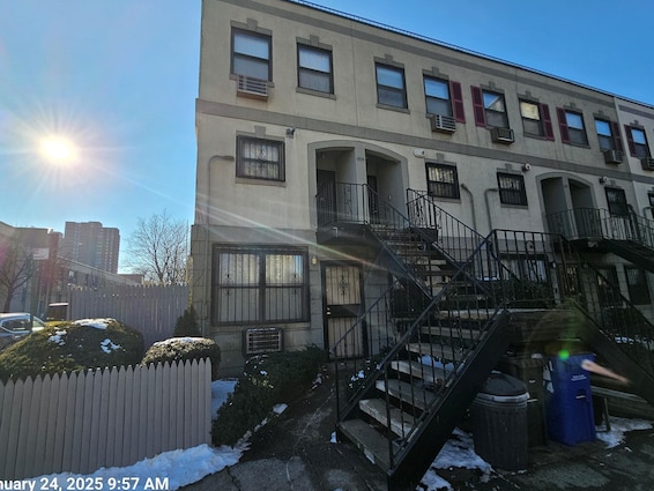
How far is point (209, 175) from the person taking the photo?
26.4 ft

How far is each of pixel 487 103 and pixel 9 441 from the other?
15438mm

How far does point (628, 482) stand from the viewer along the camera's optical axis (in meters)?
3.41

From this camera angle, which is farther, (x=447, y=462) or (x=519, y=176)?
(x=519, y=176)

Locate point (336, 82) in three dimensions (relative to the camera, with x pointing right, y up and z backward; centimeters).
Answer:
(28, 516, -1023)

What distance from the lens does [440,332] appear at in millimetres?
4521

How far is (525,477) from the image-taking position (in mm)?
3456

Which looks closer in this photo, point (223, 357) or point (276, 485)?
point (276, 485)

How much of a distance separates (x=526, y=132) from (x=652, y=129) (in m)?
8.81

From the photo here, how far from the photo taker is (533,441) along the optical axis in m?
4.22

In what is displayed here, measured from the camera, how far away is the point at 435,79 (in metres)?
11.9

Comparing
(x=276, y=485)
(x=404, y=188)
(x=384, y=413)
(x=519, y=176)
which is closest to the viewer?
(x=276, y=485)

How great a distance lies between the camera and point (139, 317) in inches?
347

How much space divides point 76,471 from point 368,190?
897cm

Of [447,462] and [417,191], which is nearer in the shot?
[447,462]

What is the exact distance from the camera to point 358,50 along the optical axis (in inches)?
425

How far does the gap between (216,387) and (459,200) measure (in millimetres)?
9288

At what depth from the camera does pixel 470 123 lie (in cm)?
1203

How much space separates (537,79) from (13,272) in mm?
32887

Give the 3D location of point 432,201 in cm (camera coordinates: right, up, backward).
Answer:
(336, 140, -1044)

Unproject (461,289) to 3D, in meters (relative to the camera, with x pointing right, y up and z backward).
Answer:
(3.14, -1.03, -7.64)

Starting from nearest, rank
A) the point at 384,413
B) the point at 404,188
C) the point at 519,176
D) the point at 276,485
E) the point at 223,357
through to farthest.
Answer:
the point at 276,485 → the point at 384,413 → the point at 223,357 → the point at 404,188 → the point at 519,176

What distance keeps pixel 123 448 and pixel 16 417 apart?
1187 millimetres
